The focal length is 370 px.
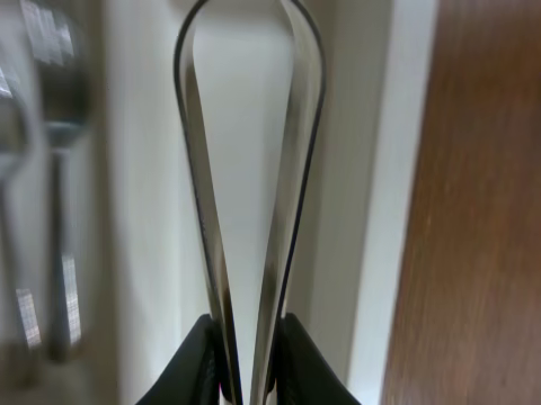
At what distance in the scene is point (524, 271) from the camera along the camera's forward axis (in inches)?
8.33

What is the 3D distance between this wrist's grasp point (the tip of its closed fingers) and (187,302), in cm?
11.4

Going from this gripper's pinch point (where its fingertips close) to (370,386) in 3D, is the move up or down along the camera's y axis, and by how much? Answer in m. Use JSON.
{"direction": "down", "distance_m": 0.046}

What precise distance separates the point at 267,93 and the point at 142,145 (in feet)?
0.220

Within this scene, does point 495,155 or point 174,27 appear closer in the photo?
point 174,27

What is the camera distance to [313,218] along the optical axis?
0.192 meters

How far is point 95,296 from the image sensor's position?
196mm

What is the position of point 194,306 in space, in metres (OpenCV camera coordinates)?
(-0.042, 0.058, 0.200)

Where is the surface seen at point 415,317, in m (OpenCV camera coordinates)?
(0.083, 0.067, 0.215)

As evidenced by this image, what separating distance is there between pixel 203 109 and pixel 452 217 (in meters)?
0.144

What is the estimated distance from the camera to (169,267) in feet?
0.637

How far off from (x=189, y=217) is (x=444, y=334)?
16.2 cm

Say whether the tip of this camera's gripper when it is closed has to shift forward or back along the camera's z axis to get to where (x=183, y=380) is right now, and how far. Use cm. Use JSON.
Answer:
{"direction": "back", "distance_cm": 3.5}

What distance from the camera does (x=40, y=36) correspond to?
166 millimetres

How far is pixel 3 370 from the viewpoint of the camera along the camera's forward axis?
0.199 metres

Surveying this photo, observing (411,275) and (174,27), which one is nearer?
(174,27)

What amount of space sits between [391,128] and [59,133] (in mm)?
155

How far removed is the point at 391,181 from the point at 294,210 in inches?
2.47

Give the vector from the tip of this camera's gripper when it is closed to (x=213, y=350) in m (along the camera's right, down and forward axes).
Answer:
(-0.007, -0.001, -0.015)

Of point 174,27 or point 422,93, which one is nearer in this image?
point 422,93

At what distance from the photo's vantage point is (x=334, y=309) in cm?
17.9

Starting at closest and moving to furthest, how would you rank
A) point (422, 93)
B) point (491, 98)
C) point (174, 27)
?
point (422, 93), point (174, 27), point (491, 98)

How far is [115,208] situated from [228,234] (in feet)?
0.197

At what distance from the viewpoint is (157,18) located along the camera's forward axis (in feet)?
0.547

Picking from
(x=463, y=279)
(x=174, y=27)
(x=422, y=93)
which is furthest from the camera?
(x=463, y=279)

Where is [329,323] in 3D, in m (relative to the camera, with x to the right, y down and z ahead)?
(0.030, 0.061, 0.186)

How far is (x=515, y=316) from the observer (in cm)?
21.7
